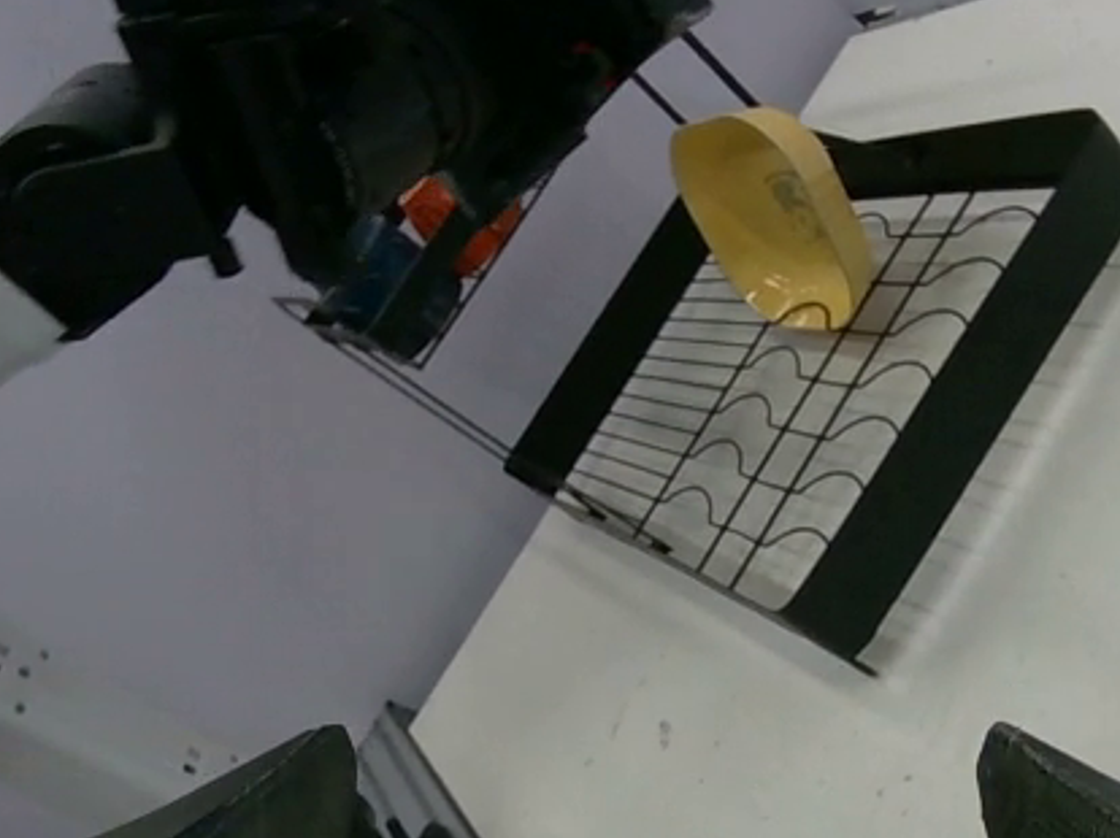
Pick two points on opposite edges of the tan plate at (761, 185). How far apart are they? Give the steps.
Actual size ≈ 14.0 cm
Edges: (725, 116), (831, 329)
Apparent size = sqrt((831 - 725)^2 + (329 - 116)^2) = 238 px
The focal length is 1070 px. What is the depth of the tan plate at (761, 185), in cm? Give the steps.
Distance from the camera = focal length * actual size / apparent size = 1070 * 14.0 / 238 = 62.9 cm
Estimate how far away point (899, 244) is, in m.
0.646
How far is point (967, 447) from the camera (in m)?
0.496
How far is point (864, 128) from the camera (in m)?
0.807
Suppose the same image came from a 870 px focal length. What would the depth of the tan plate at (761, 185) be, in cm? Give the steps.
Distance from the camera = focal length * actual size / apparent size = 870 * 14.0 / 238 = 51.2 cm
